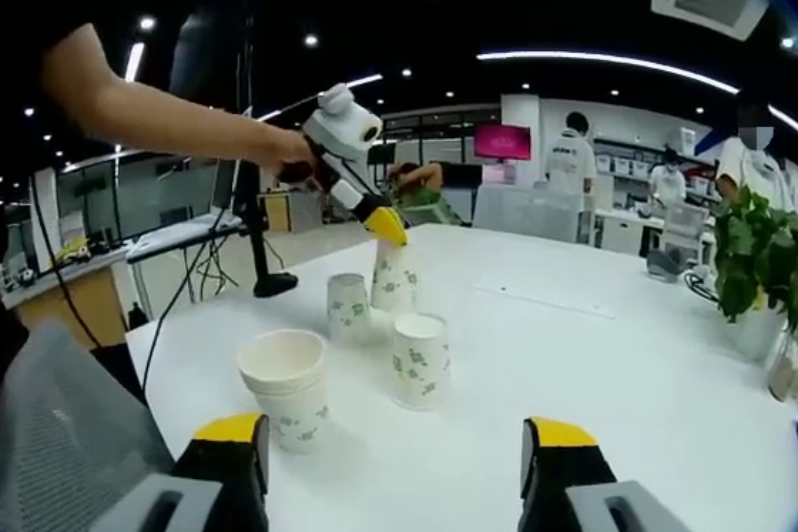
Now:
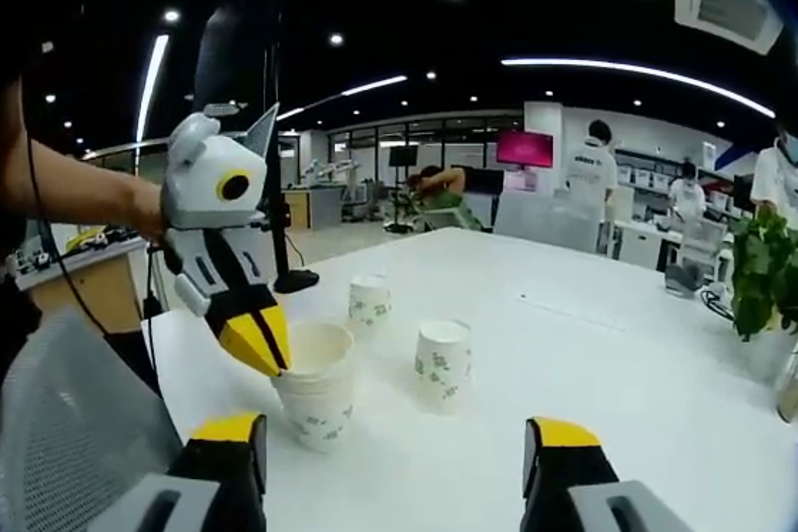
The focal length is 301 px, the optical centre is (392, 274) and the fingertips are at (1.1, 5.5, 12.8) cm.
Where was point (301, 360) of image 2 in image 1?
[276, 362]
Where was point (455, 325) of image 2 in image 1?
[432, 320]
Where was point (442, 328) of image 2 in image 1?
[418, 324]
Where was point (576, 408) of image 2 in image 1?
[563, 398]
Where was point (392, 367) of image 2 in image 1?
[370, 365]
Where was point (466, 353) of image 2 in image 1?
[444, 347]
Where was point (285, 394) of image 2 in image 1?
[261, 396]
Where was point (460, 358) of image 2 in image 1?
[438, 353]
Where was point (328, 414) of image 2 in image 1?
[301, 414]
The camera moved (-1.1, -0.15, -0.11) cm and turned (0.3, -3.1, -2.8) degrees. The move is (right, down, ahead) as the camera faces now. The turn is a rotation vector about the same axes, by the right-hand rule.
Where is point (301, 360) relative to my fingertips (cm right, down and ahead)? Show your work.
Same point in image 1: (276, 362)
Lens distortion: too large to triangulate
Estimated depth ≈ 25.1 cm
Right of the camera ≈ -8.1 cm
Down from the camera ≈ 7.5 cm
From the fingertips = (right, down, depth) − fingertips = (-8.1, 7.5, 25.1) − (1.1, 5.5, 12.8) = (-9.2, 2.0, 12.3) cm
Between the fingers? no
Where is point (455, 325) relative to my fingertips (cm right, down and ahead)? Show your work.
Same point in image 1: (432, 320)
Lens distortion: small
With the camera's turn undone = (432, 320) rotated by (-0.3, 3.1, 2.8) degrees = (446, 324)
Shift in x = 446 − 455 = -9 px, too small to triangulate
Estimated depth ≈ 30.3 cm
Right of the camera ≈ 6.5 cm
Down from the camera ≈ 5.2 cm
From the fingertips = (right, down, depth) − fingertips = (6.5, 5.2, 30.3) − (1.1, 5.5, 12.8) = (5.4, -0.3, 17.5) cm
Between the fingers? no
